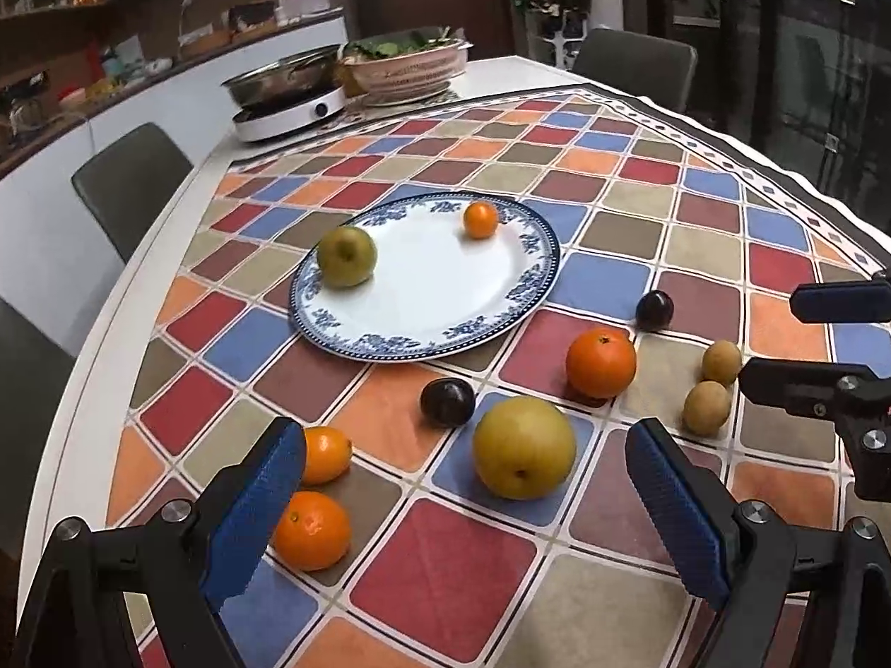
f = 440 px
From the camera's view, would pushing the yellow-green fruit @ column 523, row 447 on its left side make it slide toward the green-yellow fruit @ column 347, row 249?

No

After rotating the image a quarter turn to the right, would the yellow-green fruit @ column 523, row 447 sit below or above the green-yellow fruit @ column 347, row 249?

Below

